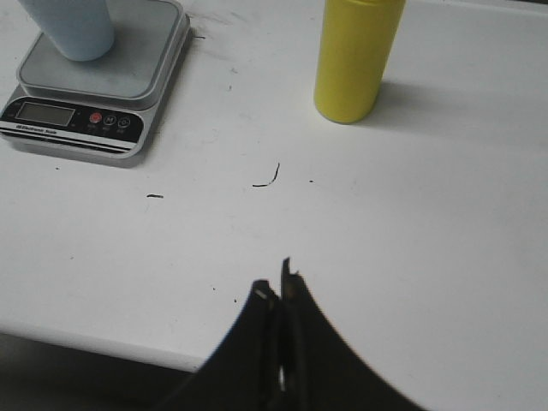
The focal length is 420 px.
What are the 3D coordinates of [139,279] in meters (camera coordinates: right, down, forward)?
(-0.112, 0.071, 0.357)

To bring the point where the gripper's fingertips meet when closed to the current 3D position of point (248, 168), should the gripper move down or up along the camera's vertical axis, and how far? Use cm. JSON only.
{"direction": "up", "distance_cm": 5.8}

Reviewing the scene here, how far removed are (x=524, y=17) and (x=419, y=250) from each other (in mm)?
339

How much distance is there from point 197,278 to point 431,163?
0.25 metres

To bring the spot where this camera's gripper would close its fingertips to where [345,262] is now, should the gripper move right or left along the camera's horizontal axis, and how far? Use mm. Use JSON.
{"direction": "right", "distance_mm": 61}

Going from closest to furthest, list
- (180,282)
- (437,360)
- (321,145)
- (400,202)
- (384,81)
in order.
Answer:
1. (437,360)
2. (180,282)
3. (400,202)
4. (321,145)
5. (384,81)

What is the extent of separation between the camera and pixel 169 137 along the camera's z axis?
0.43 m

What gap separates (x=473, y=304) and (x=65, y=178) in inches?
14.96

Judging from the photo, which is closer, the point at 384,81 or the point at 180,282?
the point at 180,282

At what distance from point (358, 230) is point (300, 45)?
0.23 metres

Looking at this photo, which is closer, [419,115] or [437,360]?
[437,360]

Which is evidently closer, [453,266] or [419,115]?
[453,266]

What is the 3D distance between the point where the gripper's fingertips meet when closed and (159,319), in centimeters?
25.2

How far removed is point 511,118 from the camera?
0.43 metres

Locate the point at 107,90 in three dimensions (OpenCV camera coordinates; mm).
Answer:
(-158, -102, 411)

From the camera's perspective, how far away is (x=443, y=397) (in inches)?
12.27

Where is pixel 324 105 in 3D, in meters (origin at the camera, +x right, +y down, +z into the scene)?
(0.053, -0.090, 0.422)

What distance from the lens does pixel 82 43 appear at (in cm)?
39.8

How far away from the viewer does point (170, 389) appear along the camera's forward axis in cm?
32.2

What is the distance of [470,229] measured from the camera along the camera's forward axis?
376 mm

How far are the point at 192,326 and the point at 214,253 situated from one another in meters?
0.06

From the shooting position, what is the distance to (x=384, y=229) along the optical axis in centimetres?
37.7

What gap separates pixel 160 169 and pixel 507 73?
15.10 inches

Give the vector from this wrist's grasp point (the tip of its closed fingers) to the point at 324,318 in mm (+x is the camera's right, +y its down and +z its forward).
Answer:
(8, -6, -26)

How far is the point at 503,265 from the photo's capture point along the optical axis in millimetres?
360

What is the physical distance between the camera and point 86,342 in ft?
1.09

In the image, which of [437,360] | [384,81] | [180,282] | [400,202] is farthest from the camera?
[384,81]
